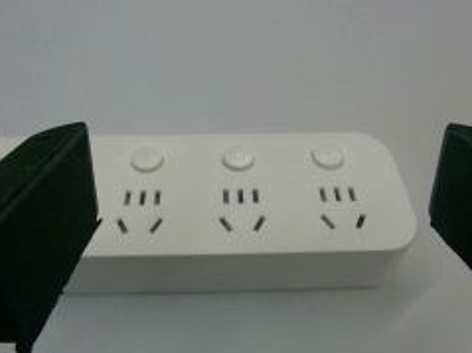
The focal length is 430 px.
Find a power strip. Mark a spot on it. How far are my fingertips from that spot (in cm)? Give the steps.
Where the fingertips would meet: pixel (271, 173), depth ≈ 11.2 cm
Power strip: pixel (239, 211), depth ≈ 18.1 cm
Forward = object depth - fingertip depth = 18.1 - 11.2 = 6.9 cm
Right of the fingertips ≈ -0.7 cm
Down from the fingertips ≈ 1.7 cm
Straight-line distance = √(forward² + right² + down²) = √(6.9² + (-0.7)² + 1.7²) = 7.1 cm
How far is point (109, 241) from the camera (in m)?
0.170
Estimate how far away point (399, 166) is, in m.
0.242
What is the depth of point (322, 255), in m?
0.170
